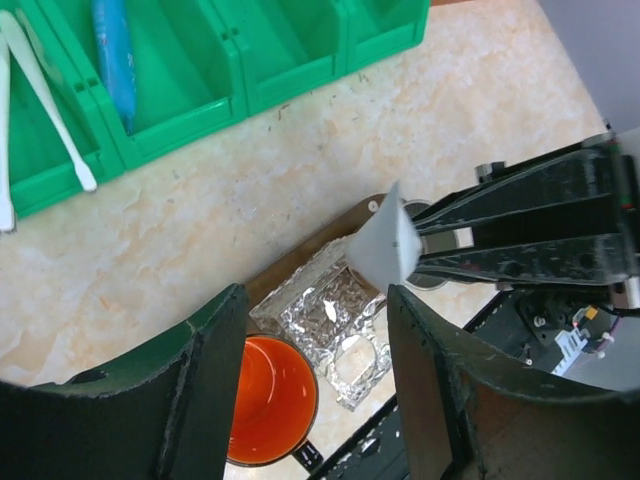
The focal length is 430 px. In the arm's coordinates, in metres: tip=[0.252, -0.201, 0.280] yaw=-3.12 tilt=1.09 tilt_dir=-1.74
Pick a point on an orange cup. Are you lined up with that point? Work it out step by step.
Orange cup: pixel (278, 382)
Going straight down, the gripper lands at: (215, 312)
Gap right in the image: about 0.044 m
Gap up in the image: about -0.055 m
Image right, in the arm's axes = (cos(yaw), sin(yaw)) = (cos(-3.12), sin(-3.12)) = (-1.000, -0.022)
Image up, in the arm's axes = (-sin(yaw), cos(yaw)) = (0.022, -1.000)
Move = gap right * image right + gap up * image up = 0.044 * (-1.000, -0.022) + (-0.055) * (0.022, -1.000) = (-0.045, 0.054) m
Goal = tip + move = (0.252, -0.201) + (-0.045, 0.054) = (0.207, -0.147) m
Length of the move = sqrt((-0.045)^2 + 0.054^2) = 0.070 m
Lined up (within 0.02 m)? 0.070 >= 0.02, so no
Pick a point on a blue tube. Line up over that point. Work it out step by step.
Blue tube: pixel (110, 32)
Going straight down, the gripper lands at: (215, 312)
Gap right in the image: about -0.104 m
Gap up in the image: about 0.234 m
Image right, in the arm's axes = (cos(yaw), sin(yaw)) = (cos(-3.12), sin(-3.12)) = (-1.000, -0.022)
Image up, in the arm's axes = (-sin(yaw), cos(yaw)) = (0.022, -1.000)
Move = gap right * image right + gap up * image up = -0.104 * (-1.000, -0.022) + 0.234 * (0.022, -1.000) = (0.109, -0.232) m
Goal = tip + move = (0.252, -0.201) + (0.109, -0.232) = (0.361, -0.433) m
Length of the move = sqrt(0.109^2 + (-0.232)^2) = 0.256 m
Already lined up (within 0.02 m)? 0.256 >= 0.02, so no
